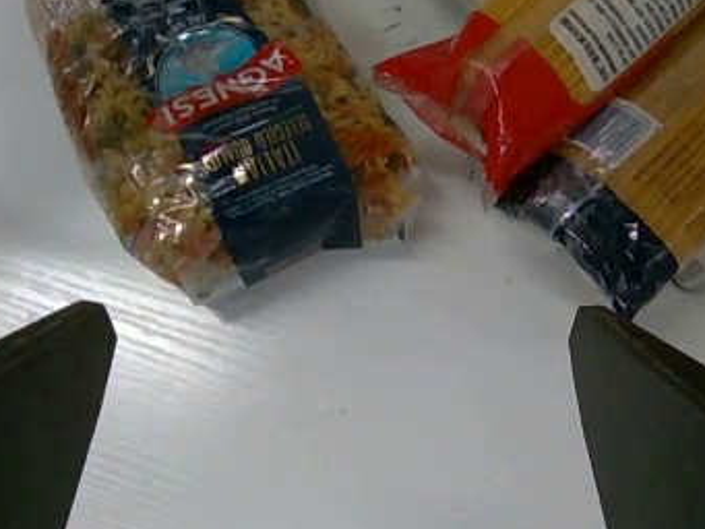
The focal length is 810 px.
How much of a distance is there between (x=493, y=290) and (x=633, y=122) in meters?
0.118

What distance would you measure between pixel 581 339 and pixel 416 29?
320 mm

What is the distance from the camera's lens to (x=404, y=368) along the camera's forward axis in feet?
1.298

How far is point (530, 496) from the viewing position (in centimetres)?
38.3

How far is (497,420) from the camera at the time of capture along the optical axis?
0.390m

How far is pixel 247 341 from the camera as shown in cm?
39.9

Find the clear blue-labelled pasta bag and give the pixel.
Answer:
(218, 102)

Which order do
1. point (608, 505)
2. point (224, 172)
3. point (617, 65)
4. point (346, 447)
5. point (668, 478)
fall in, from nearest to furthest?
point (668, 478) < point (608, 505) < point (617, 65) < point (224, 172) < point (346, 447)

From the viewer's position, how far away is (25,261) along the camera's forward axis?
0.408 m

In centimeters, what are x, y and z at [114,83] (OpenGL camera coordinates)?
(-10.9, 8.3, -37.0)

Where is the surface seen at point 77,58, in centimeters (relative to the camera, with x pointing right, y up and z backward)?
(-12.7, 9.5, -37.3)

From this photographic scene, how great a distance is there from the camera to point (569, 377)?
0.394 metres

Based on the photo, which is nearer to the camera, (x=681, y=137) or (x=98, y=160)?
(x=681, y=137)

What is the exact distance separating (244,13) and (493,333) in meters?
0.193

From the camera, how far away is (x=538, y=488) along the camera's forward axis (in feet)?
1.258

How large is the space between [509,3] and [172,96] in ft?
0.506

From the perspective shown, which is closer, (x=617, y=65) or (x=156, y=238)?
(x=617, y=65)

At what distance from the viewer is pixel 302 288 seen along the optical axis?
40.4 cm
